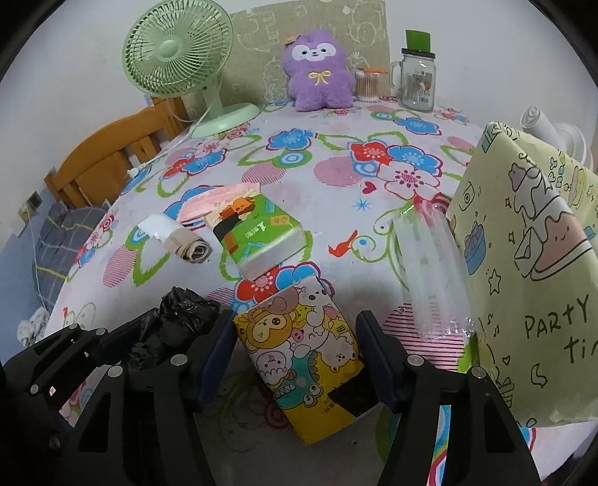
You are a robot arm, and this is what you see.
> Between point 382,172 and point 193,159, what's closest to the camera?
point 382,172
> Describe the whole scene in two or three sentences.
A table covered with a colorful floral cloth holds a green fan, a purple plush toy, a glass jar with a green lid and several small packages. Black gripper jaws reach in from the bottom around a yellow cartoon-printed pack. A wooden chair stands to the left and a pale yellow printed bag is on the right.
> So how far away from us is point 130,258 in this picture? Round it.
21 centimetres
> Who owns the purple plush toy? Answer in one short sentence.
The photo can't tell who owns it.
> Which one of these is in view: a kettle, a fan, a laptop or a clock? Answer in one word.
Fan
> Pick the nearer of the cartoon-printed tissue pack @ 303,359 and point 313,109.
the cartoon-printed tissue pack @ 303,359
